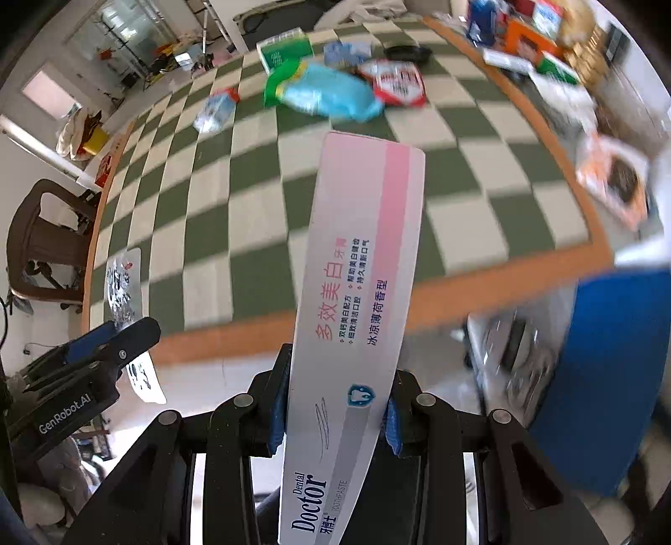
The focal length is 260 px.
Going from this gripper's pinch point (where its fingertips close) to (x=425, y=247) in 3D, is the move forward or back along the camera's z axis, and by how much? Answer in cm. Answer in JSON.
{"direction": "forward", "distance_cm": 11.1}

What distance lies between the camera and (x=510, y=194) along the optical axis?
0.233 meters

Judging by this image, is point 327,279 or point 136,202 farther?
point 136,202

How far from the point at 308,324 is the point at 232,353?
207 millimetres

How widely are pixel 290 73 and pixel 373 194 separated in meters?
0.361

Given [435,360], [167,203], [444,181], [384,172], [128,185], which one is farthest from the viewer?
[435,360]

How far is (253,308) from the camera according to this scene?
260 millimetres

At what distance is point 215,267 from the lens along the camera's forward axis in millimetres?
281

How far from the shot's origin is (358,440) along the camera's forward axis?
86 millimetres

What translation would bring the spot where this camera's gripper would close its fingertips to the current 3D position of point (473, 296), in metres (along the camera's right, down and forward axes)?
(0.131, -0.026, 0.092)

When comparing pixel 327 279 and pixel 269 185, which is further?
pixel 269 185

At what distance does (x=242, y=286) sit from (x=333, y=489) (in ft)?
0.735

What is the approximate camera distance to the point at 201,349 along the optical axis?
0.859ft

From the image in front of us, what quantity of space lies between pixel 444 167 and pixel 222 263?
0.280 meters

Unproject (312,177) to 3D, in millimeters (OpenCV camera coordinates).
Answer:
(-25, -126, 282)

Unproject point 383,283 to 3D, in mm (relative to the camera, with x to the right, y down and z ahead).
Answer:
(16, -1, 82)

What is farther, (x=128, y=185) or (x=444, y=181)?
(x=128, y=185)

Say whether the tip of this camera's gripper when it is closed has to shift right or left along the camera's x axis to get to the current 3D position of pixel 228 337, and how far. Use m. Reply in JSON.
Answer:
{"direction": "left", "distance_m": 0.115}

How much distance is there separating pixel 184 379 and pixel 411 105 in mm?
1348

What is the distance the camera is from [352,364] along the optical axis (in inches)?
3.31

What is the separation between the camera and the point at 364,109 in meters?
0.280

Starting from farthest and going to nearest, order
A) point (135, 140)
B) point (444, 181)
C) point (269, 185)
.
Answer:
point (135, 140)
point (269, 185)
point (444, 181)

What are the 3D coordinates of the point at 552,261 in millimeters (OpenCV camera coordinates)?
(241, -26, 208)

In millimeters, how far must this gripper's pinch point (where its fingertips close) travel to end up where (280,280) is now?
150

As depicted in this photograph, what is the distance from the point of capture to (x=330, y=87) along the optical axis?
27.3 centimetres

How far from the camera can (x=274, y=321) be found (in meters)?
0.253
